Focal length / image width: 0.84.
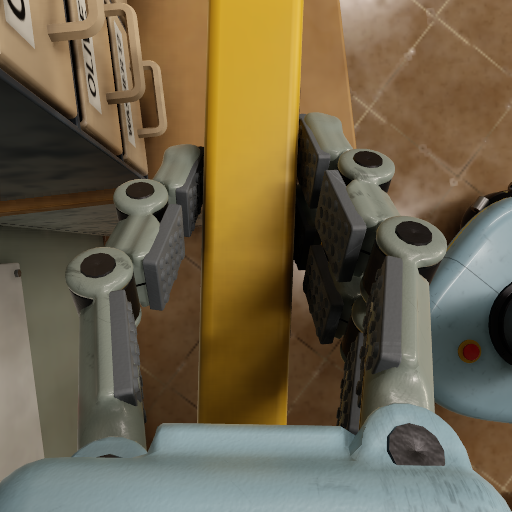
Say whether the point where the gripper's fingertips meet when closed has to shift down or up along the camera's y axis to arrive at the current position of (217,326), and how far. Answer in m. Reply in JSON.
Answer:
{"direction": "down", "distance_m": 0.044}

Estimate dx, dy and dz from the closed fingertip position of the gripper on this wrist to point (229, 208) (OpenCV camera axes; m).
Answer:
(-0.005, 0.010, -0.016)

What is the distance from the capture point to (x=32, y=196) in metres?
0.388

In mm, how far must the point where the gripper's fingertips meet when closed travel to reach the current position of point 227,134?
22

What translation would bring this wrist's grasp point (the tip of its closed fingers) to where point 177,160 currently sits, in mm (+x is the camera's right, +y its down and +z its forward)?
(-22, -6, -10)

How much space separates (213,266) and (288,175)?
0.035m

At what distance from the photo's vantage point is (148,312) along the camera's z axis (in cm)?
111.6

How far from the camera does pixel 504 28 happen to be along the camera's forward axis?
1139mm

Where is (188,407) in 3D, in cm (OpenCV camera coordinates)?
(-17.4, 39.0, 112.3)

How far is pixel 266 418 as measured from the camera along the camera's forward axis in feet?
0.435

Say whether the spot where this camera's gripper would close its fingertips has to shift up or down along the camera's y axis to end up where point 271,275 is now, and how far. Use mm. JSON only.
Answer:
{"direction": "down", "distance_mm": 29}

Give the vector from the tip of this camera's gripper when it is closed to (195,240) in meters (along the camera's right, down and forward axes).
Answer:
(-0.153, -0.016, 0.974)

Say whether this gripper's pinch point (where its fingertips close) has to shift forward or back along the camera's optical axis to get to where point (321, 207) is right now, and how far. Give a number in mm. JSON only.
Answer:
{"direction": "back", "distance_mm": 28}

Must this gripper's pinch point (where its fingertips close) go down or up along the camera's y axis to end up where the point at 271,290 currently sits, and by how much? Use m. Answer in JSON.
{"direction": "down", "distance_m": 0.034}

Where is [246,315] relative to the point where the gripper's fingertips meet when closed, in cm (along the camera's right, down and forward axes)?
(0.0, 4.1, -1.4)

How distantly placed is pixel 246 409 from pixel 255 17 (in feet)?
0.376

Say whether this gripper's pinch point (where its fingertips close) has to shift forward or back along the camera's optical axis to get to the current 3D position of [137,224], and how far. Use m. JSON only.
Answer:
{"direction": "back", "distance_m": 0.031}

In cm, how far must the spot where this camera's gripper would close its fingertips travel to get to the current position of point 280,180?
1.9

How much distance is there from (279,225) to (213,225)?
19mm

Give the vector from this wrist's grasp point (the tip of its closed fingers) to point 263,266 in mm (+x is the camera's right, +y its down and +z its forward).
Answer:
(5, 27, -15)
